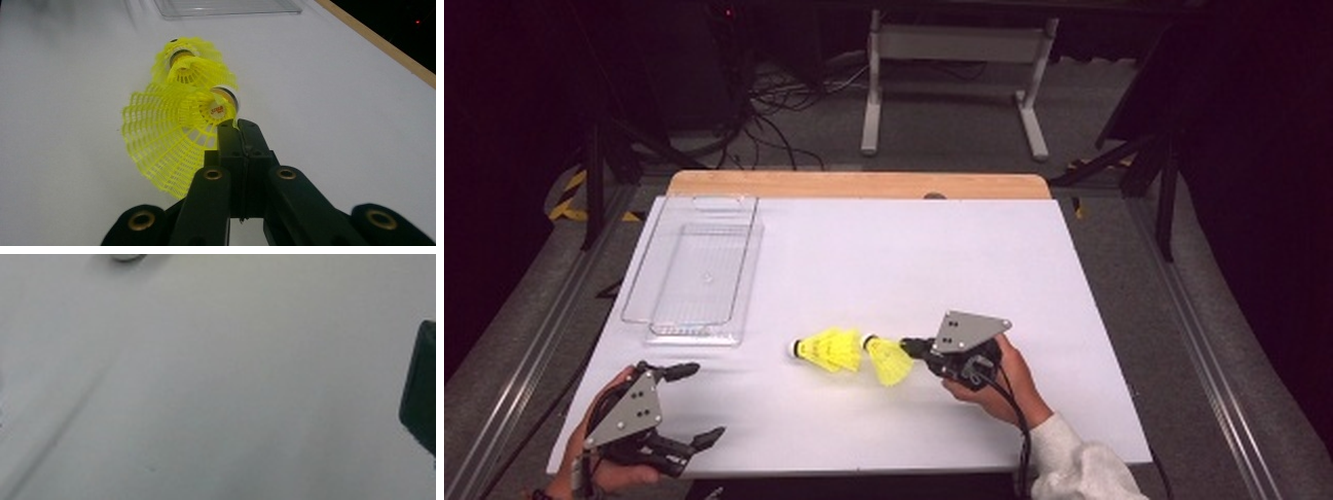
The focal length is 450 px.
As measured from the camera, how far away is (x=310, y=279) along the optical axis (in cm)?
20.0

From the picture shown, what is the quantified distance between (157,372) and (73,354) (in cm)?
4.0

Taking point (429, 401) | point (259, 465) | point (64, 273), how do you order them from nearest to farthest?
1. point (429, 401)
2. point (259, 465)
3. point (64, 273)

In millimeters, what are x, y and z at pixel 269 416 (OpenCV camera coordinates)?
(18, 14, 162)

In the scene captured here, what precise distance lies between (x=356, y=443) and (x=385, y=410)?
0.055 feet

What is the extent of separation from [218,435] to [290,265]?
0.299 feet

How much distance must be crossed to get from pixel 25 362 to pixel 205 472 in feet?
0.310

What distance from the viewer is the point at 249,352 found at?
0.180 m

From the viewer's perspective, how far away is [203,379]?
0.174 m

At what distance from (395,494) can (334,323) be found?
2.78 inches

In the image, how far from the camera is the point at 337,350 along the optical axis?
17.6 cm

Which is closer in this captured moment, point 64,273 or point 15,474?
point 15,474

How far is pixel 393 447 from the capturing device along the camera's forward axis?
15.2 cm

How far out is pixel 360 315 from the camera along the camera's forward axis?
18.6 centimetres

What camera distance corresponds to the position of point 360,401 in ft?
0.533

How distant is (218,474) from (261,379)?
41 mm

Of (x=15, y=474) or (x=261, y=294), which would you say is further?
(x=261, y=294)

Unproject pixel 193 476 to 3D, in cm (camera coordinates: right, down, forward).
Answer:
(-0.9, 3.3, 15.1)

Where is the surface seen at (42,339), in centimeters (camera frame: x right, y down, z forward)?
(-7.9, -1.7, 19.5)

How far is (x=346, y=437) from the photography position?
155mm

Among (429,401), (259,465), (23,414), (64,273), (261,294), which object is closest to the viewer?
(429,401)

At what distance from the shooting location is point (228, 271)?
0.208 metres
